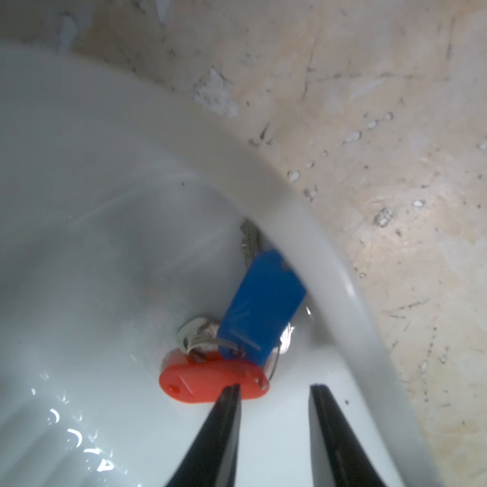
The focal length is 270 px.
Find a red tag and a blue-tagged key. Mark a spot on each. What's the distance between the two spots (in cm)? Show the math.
Red tag: pixel (192, 382), depth ≈ 11.5 cm
Blue-tagged key: pixel (271, 291), depth ≈ 10.1 cm
Gap across the image ≈ 5.1 cm
Depth gap = 11.5 - 10.1 = 1.4 cm
Total distance = sqrt(gap across the image^2 + depth gap^2) = sqrt(5.1^2 + 1.4^2) = 5.3 cm
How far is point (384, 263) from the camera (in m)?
0.10
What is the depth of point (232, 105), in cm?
8.7
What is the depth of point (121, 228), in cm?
9.9
